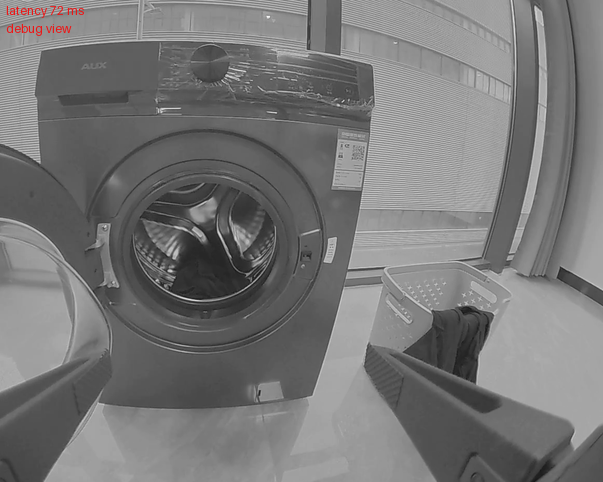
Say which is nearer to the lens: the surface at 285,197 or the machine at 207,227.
surface at 285,197
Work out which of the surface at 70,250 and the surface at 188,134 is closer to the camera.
surface at 70,250
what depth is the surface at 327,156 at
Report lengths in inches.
18.4
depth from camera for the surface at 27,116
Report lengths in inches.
25.2
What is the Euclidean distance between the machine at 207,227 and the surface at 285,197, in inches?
13.0
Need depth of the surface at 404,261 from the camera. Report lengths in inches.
62.6
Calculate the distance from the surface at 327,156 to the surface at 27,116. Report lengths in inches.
46.4
